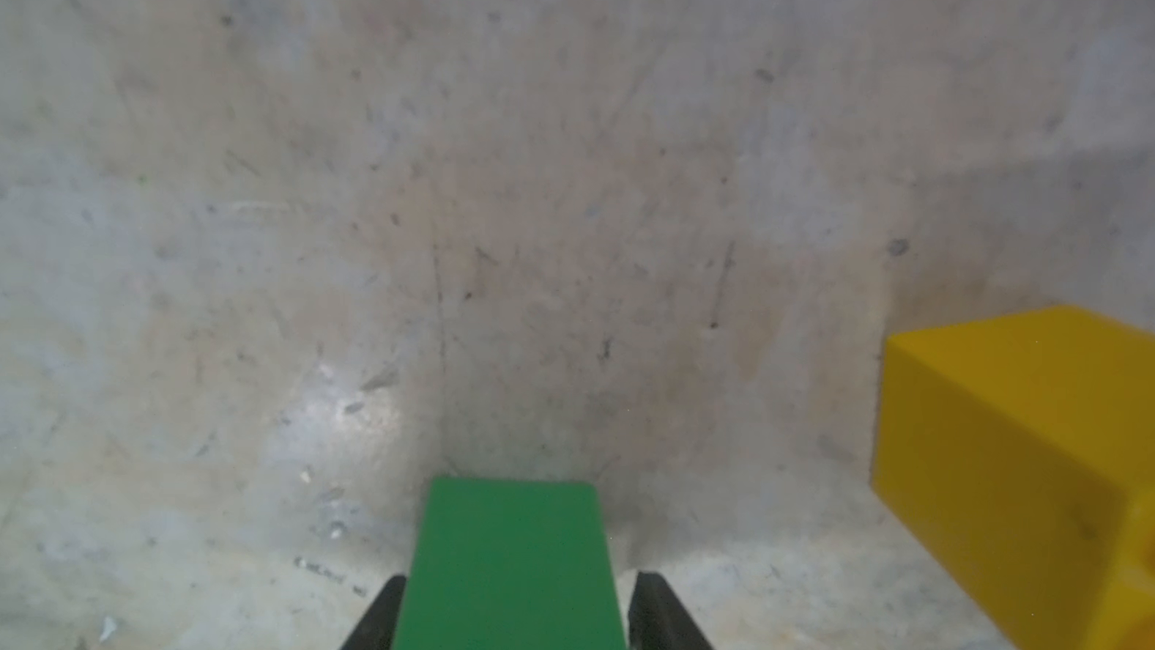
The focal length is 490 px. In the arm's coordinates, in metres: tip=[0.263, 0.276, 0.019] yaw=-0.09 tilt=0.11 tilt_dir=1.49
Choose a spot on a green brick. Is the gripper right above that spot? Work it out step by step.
Green brick: pixel (506, 640)
Where the gripper would land: (533, 559)
Error right in the picture ~ -0.005 m
Error up in the picture ~ 0.018 m, ignoring height (the point only appears below the landing spot because of the viewpoint)
Picture right, in the arm's axes = (cos(yaw), sin(yaw)) = (cos(-0.09), sin(-0.09)) = (0.996, -0.090)
Picture up, in the arm's axes = (-sin(yaw), cos(yaw)) = (0.090, 0.996)
Move = error right * picture right + error up * picture up = -0.005 * (0.996, -0.090) + 0.018 * (0.090, 0.996) = (-0.003, 0.018) m
New position = tip + move = (0.263, 0.276) + (-0.003, 0.018) = (0.260, 0.294) m
Length of the move = sqrt((-0.003)**2 + 0.018**2) = 0.018 m
Lined up (within 0.02 m)? 0.018 < 0.02, so yes
